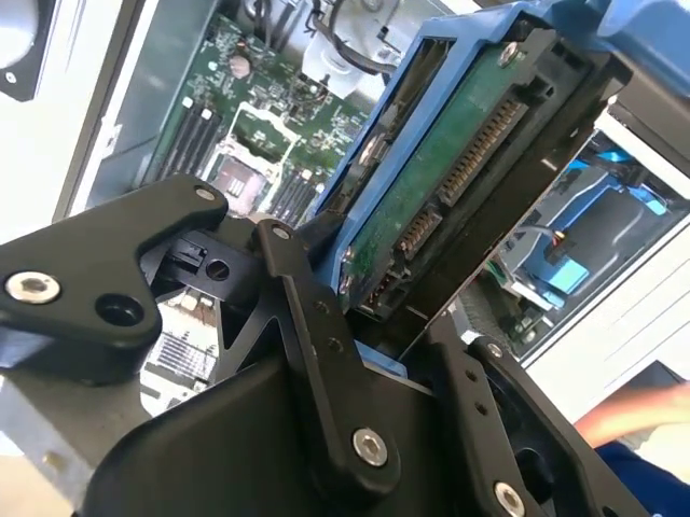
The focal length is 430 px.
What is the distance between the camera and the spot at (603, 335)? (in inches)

Its depth is about 22.9 inches.

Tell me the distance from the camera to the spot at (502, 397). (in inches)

It's about 4.4 inches away.

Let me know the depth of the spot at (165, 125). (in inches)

17.7 inches.

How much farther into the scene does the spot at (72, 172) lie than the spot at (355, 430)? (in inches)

Around 10.0 inches, I think.

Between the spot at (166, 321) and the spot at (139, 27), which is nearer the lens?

I'd say the spot at (139, 27).

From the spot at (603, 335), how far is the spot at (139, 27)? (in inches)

About 24.9 inches apart.

